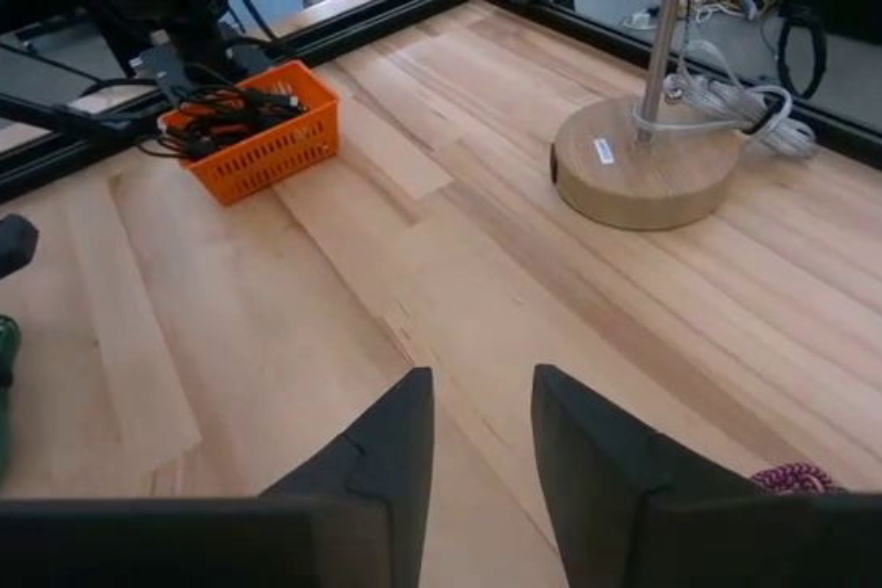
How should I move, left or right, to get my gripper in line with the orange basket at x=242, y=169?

left

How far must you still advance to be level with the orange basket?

38.8 centimetres

